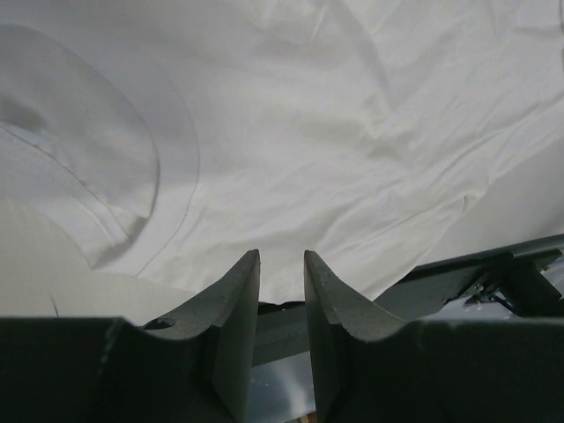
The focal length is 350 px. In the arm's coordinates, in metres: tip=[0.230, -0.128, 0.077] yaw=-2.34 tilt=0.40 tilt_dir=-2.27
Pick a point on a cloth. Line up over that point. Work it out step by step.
Cloth: at (291, 132)
Going straight down, the gripper lands at: (237, 171)
Gap right in the image ~ 0.031 m
Gap up in the image ~ 0.017 m
Image right, in the arm's axes = (cos(yaw), sin(yaw)) = (cos(-2.34), sin(-2.34)) = (-0.696, -0.718)
Image up, in the arm's axes = (-sin(yaw), cos(yaw)) = (0.718, -0.696)
Move = gap right * image right + gap up * image up = 0.031 * (-0.696, -0.718) + 0.017 * (0.718, -0.696) = (-0.009, -0.034) m
Goal = tip + move = (0.230, -0.128) + (-0.009, -0.034) = (0.221, -0.162) m
Length of the move = sqrt((-0.009)**2 + (-0.034)**2) = 0.035 m
Lined up to begin with (within 0.02 m)? 0.035 >= 0.02, so no
